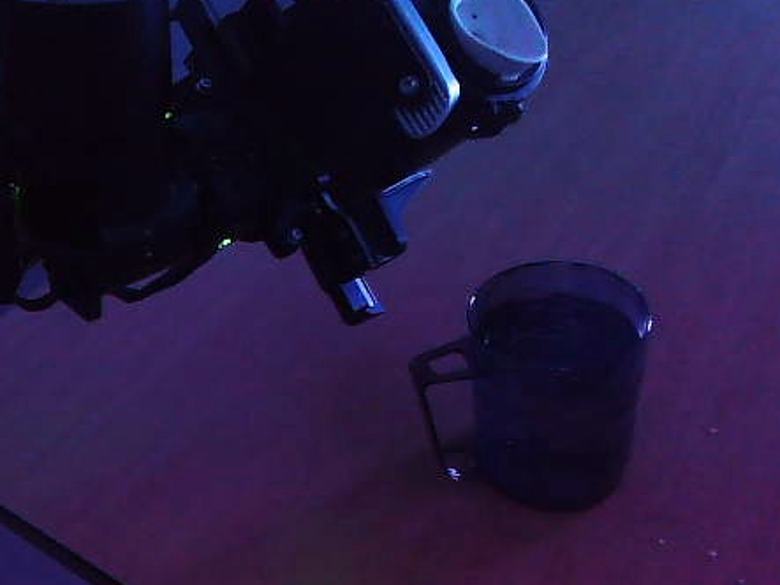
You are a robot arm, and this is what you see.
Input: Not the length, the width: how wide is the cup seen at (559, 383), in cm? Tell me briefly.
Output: The width across the cup seen at (559, 383) works out to 10.0 cm.
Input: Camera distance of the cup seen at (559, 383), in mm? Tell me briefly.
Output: The range from the camera to the cup seen at (559, 383) is 339 mm.
